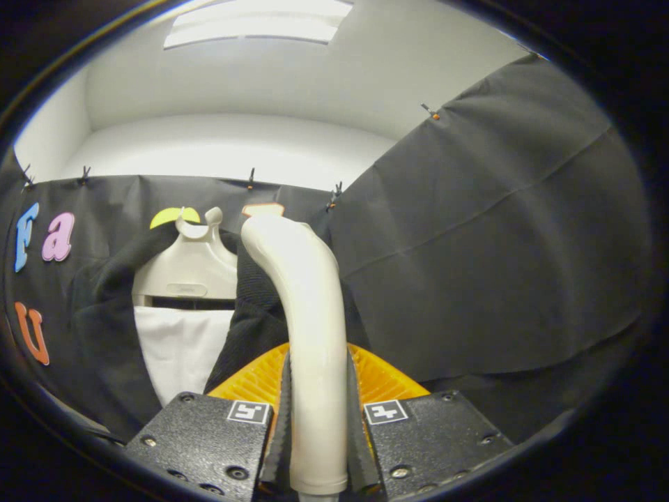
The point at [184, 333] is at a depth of 166 mm.
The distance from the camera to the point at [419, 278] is 501 mm.
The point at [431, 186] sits 490 mm from the camera.
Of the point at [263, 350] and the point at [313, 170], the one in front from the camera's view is the point at [263, 350].
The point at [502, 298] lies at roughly 318 mm from the camera.
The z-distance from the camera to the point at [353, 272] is 753 mm.
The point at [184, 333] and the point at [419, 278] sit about 482 mm from each other.
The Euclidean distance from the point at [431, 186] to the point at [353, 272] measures 412 mm.
